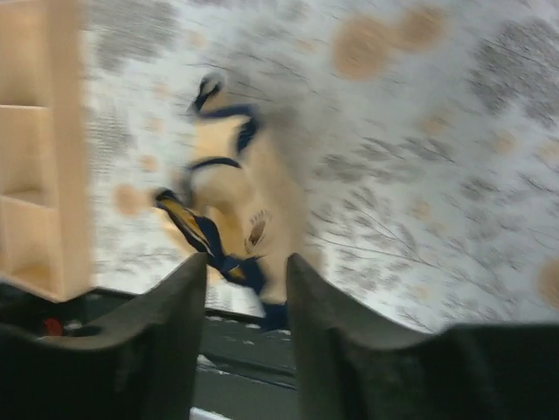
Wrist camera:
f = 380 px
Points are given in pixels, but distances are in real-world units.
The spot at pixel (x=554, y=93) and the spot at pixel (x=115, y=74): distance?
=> approximately 37.6 cm
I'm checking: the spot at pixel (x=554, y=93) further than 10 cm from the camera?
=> yes
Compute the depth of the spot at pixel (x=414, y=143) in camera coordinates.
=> approximately 28.8 cm
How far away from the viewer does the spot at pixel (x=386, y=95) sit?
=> approximately 28.9 cm
